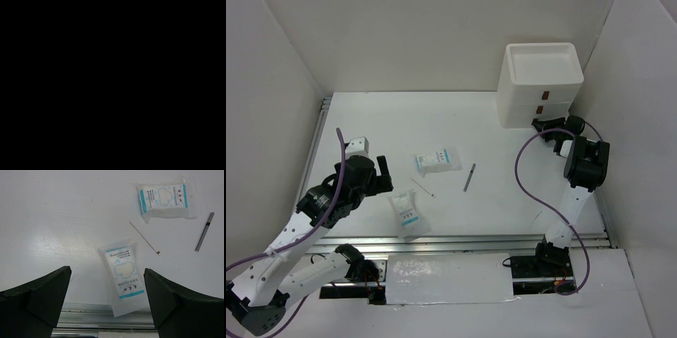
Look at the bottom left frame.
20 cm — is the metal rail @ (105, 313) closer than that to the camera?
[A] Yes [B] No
B

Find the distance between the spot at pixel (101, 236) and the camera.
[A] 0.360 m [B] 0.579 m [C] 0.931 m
A

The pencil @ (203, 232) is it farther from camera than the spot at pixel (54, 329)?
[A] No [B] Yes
B

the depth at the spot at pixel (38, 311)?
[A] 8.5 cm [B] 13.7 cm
A

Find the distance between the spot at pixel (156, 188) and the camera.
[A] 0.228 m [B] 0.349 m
B

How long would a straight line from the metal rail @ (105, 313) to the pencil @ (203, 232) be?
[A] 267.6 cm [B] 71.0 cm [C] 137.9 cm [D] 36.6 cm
D

